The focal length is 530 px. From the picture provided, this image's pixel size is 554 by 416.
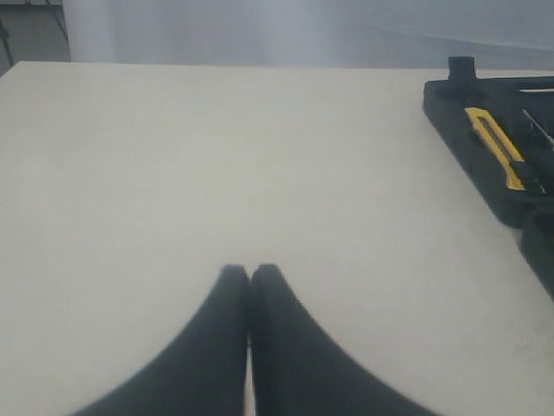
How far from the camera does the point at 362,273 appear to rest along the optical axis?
370 mm

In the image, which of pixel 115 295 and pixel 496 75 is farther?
pixel 496 75

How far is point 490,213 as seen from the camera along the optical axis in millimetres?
421

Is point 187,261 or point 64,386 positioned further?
point 187,261

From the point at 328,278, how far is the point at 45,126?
1.149ft

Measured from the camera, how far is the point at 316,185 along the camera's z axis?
0.45 m

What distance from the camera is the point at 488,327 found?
0.33 meters

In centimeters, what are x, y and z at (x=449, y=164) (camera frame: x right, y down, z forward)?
(15.3, -3.9, 47.8)

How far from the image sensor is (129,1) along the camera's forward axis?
86.6 cm

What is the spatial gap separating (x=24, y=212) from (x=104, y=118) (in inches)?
6.50

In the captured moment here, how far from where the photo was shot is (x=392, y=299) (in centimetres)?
35.2

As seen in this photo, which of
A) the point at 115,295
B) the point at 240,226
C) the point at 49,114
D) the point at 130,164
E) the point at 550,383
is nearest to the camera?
the point at 550,383

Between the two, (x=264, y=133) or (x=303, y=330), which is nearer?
(x=303, y=330)

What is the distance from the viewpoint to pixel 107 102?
582mm

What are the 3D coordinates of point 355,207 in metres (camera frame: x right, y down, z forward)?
(0.063, -0.001, 0.430)

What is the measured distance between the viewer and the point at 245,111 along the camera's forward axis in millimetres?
566

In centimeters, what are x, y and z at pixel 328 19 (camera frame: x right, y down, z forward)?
(8.6, -31.4, 87.3)

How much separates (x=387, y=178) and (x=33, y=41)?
2.91 metres

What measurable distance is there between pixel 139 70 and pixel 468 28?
557 millimetres

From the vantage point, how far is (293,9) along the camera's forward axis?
0.86 m

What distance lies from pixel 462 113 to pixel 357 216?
0.547 feet

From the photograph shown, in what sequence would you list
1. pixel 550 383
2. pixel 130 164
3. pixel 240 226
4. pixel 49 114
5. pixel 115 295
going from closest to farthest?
pixel 550 383
pixel 115 295
pixel 240 226
pixel 130 164
pixel 49 114
